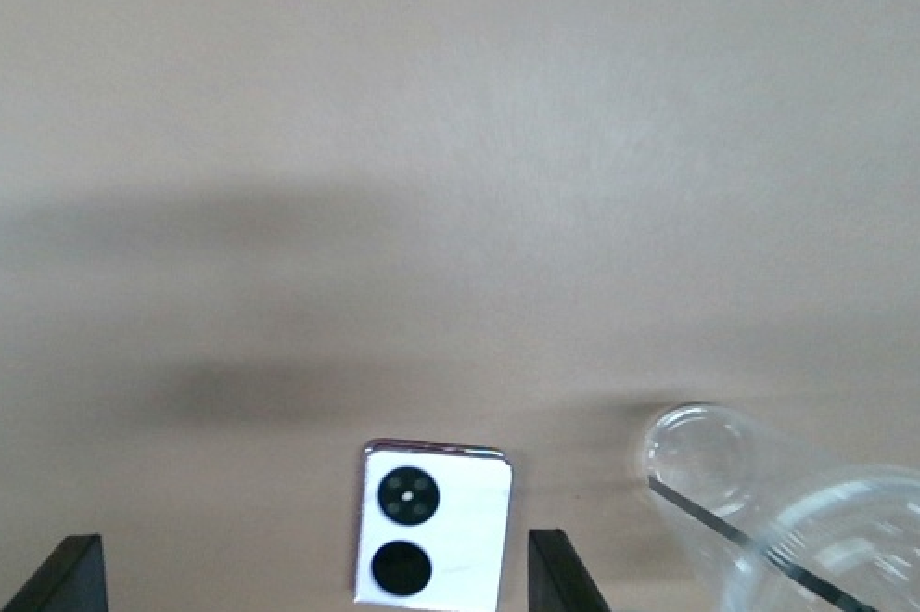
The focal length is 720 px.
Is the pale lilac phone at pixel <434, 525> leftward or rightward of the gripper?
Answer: Right
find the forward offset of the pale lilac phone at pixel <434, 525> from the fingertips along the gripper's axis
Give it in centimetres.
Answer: 19.5 cm
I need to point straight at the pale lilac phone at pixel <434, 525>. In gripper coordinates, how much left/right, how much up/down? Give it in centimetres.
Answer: Right by 4.9 cm, then down by 8.8 cm
